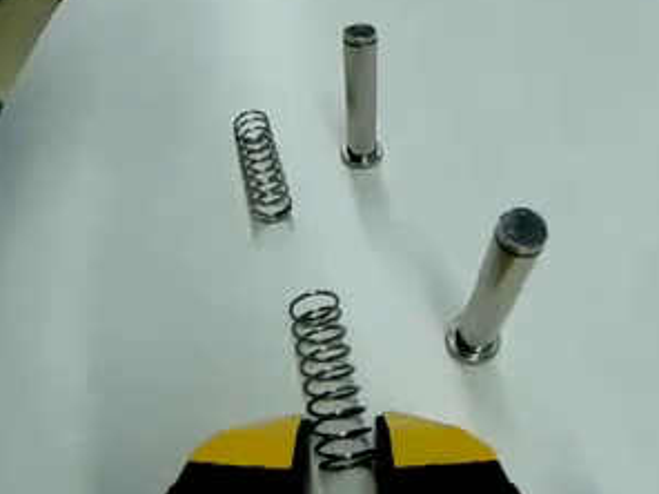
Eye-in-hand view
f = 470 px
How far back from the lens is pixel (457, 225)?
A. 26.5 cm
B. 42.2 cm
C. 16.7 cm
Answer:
C
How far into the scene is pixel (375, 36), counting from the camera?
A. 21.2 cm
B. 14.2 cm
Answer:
B
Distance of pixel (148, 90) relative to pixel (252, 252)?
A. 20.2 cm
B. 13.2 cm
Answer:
B
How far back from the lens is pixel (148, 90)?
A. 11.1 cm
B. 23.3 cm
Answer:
B
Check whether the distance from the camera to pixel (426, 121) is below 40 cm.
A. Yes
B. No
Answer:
A
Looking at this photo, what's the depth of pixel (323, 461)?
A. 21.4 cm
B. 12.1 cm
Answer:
B
